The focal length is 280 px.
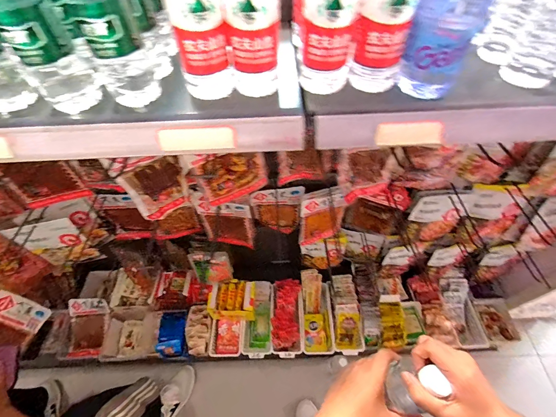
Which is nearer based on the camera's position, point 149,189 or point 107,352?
point 149,189

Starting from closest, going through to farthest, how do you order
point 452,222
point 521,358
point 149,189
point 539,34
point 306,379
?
point 539,34, point 149,189, point 452,222, point 521,358, point 306,379

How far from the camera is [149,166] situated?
0.620m

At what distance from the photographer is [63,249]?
3.013 feet

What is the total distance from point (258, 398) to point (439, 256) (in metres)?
1.550

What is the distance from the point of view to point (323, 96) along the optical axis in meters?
0.394

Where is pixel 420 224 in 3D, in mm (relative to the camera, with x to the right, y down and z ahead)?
(467, 53, 930)

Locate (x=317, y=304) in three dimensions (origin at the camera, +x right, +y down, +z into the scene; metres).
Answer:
(0.172, 0.421, 1.246)

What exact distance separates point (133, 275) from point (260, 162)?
845 millimetres

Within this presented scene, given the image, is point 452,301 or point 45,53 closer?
point 45,53

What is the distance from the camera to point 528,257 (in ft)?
3.237

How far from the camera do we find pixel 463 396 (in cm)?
30.8

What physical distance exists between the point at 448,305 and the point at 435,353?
107.5cm

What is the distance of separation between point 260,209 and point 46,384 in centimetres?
120.9

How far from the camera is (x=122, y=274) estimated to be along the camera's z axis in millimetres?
1223

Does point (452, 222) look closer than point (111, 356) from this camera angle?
Yes

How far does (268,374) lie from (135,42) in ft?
6.737

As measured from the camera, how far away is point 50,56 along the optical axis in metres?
0.329

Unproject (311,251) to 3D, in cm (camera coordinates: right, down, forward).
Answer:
(12.9, 16.7, 110.3)

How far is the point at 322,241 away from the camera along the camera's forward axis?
1035 millimetres

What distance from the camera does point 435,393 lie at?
318 mm

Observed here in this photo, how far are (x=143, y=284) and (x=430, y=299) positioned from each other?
48.79 inches

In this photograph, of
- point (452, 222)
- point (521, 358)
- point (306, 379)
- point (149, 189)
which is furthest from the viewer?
point (306, 379)
